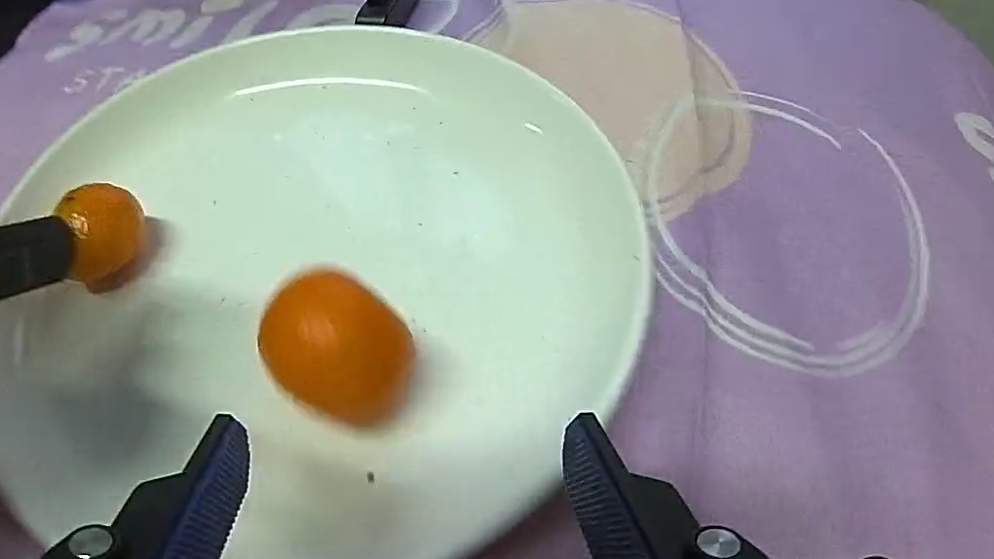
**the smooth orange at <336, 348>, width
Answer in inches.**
1.8in

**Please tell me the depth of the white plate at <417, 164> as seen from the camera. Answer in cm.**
24.6cm

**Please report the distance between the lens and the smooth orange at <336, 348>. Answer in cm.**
15.5cm

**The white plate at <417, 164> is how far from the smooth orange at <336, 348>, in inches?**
4.5in

